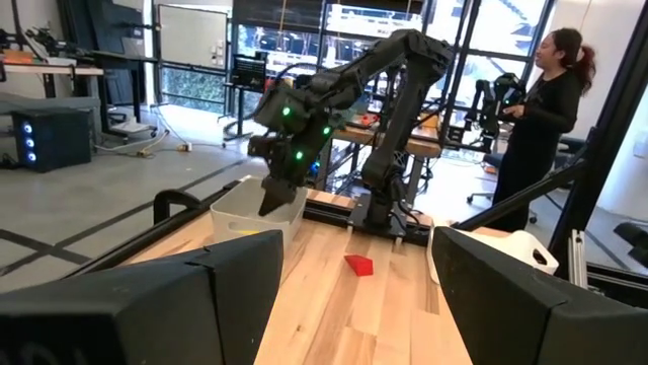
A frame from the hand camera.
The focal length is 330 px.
How far away from the viewer does point (250,261) sit? In m, please. about 0.08 m
Point (125,121) is how far from the camera? In m, please. about 4.15 m
the camera and point (69,217) less than 3.1 m apart? (yes/no) yes
Please compute the straight-line distance between point (119,18) and point (298,339). In m, please. about 5.12 m
